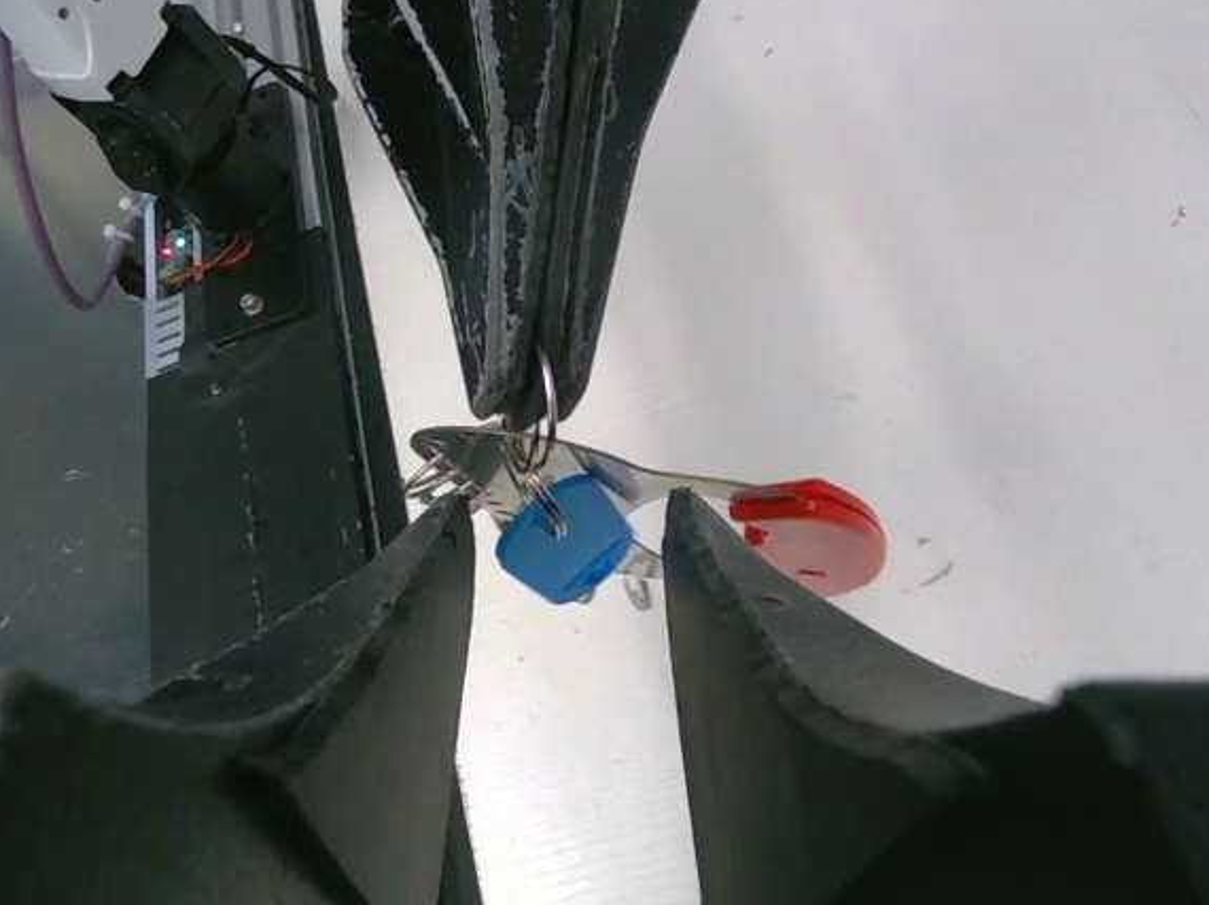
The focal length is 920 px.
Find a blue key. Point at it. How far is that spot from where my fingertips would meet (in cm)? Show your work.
Where the fingertips would meet: at (568, 514), depth ≈ 14.9 cm
Blue key: at (565, 564), depth ≈ 15.2 cm
Ahead = object depth - fingertip depth = 15.2 - 14.9 = 0.3 cm
Right of the fingertips ≈ -0.1 cm
Down from the fingertips ≈ 0.9 cm
Total distance = √(ahead² + right² + down²) = √(0.3² + (-0.1)² + 0.9²) = 1.0 cm
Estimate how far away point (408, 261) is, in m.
0.550
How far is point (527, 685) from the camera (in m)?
0.427
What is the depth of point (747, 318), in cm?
47.6
